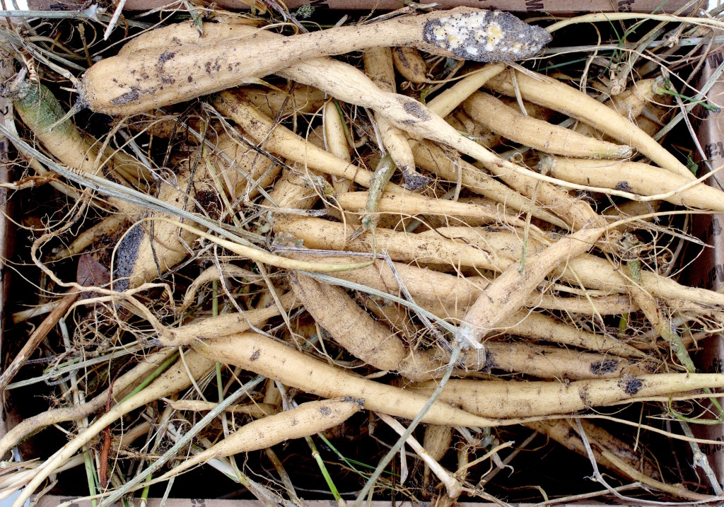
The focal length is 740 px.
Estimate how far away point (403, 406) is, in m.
0.366
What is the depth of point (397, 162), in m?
0.346
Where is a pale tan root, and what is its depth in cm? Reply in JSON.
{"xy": [236, 62], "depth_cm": 33.7}
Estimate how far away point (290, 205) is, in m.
0.358
